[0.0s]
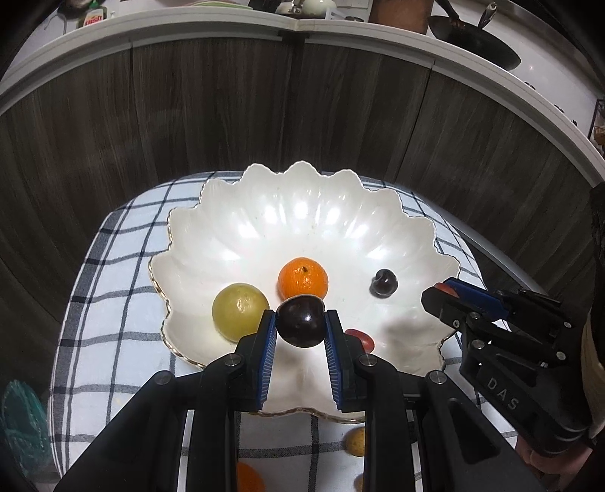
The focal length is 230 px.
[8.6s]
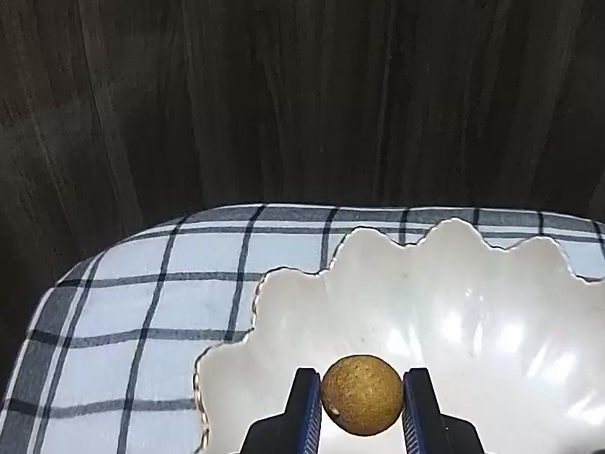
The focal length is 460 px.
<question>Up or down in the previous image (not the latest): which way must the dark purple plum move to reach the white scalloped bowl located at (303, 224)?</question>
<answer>up</answer>
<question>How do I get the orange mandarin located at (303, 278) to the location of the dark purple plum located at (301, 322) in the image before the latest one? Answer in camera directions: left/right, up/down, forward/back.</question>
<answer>0.2 cm to the left, then 1.3 cm down, then 9.2 cm back</answer>
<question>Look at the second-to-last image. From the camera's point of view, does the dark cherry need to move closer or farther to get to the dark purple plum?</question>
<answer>closer</answer>
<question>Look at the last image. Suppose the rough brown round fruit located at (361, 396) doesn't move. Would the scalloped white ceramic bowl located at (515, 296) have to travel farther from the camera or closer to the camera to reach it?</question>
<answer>closer</answer>
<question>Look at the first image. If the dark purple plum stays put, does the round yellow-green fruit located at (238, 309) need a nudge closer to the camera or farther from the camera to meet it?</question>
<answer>closer</answer>
